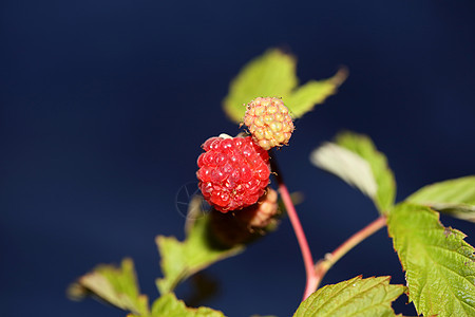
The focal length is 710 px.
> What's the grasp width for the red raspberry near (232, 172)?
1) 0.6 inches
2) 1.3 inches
1
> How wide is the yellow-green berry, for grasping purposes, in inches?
0.4 inches.
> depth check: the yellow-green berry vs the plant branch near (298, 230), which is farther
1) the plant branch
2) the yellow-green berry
1
